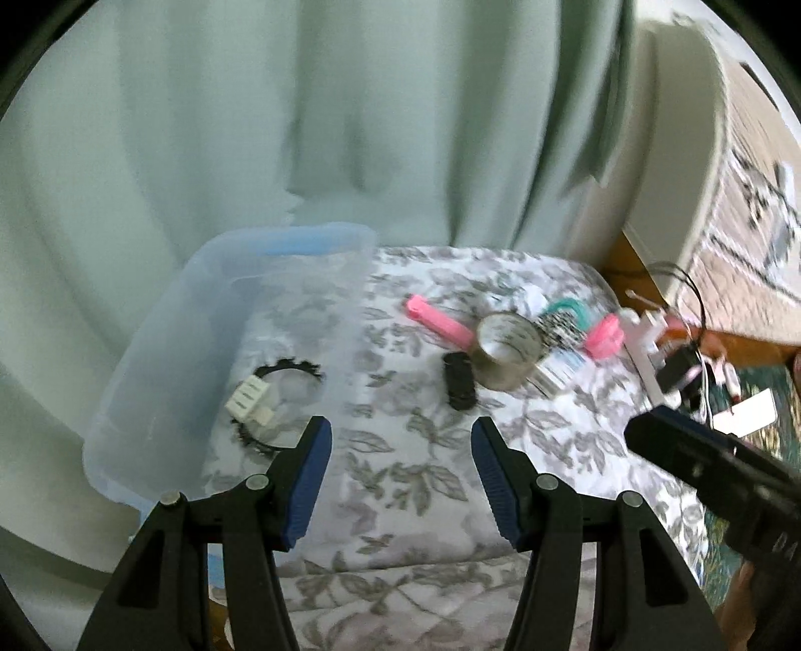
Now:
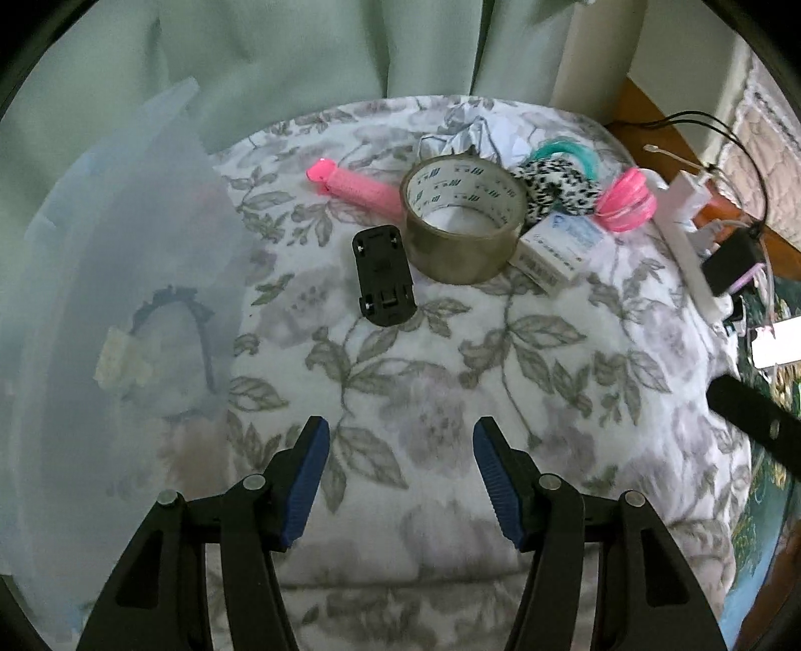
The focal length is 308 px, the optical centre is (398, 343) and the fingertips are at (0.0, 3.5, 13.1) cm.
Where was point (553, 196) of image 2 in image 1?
[557, 340]
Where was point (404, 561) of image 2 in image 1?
[466, 541]
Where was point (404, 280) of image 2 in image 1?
[470, 385]
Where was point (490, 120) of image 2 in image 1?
[527, 290]
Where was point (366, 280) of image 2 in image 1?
[450, 383]
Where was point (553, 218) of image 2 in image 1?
[556, 353]
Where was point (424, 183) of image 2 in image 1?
[485, 327]
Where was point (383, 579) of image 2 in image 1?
[452, 554]
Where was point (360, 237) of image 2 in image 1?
[446, 357]
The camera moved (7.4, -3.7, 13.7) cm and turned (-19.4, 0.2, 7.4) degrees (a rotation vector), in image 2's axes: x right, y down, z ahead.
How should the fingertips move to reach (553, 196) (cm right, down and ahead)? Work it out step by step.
Same point in image 1: (557, 340)
Lens distortion: too large to triangulate
Estimated depth ~ 16.9 cm
Right of the camera ~ 10.3 cm
Down from the camera ~ -9.8 cm
Offset = (right, down, depth) - fingertips = (10.3, -9.8, 16.9) - (0.0, 3.5, 13.1) = (10.3, -13.3, 3.8) cm
If I closed now, would that point be between the fingertips? no
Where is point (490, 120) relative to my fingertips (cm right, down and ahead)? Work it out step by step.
Same point in image 1: (527, 290)
Lens distortion: too large to triangulate
Estimated depth ~ 17.8 cm
Right of the camera ~ 6.9 cm
Down from the camera ~ -16.7 cm
Offset = (right, down, depth) - fingertips = (6.9, -16.7, 17.8) - (0.0, 3.5, 13.1) = (6.9, -20.2, 4.7) cm
If I closed now, would that point be between the fingertips? no
